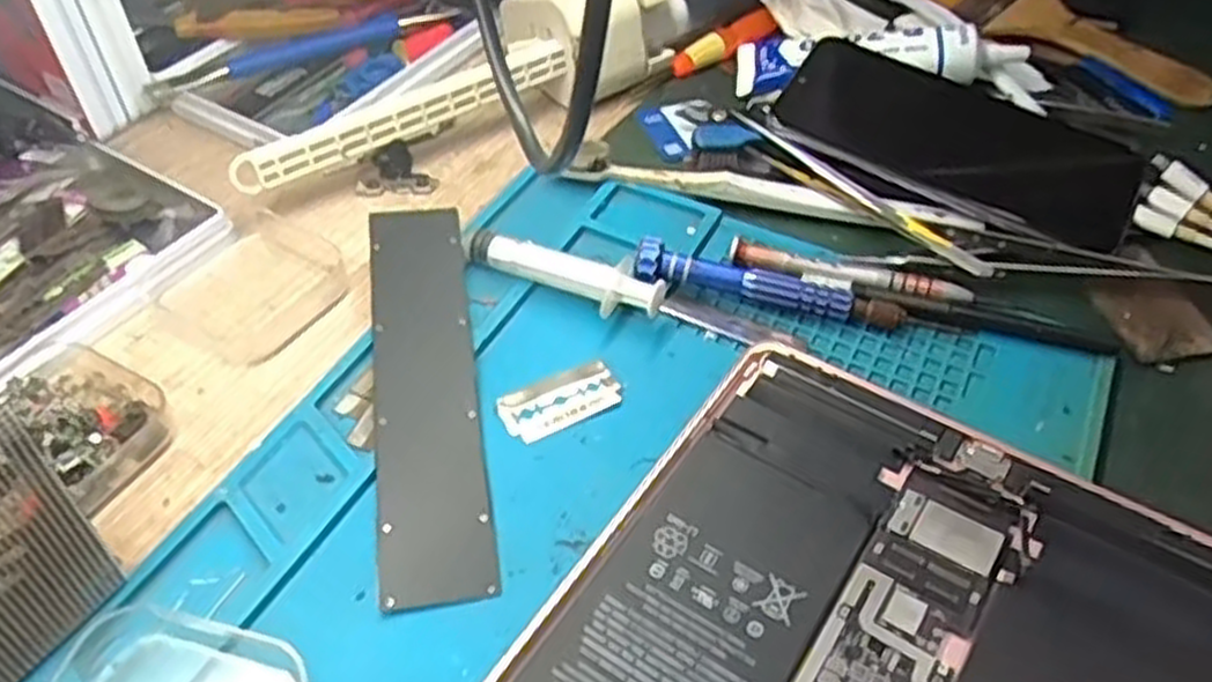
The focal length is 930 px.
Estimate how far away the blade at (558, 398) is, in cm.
32.4
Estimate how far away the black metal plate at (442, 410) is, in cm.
32.4
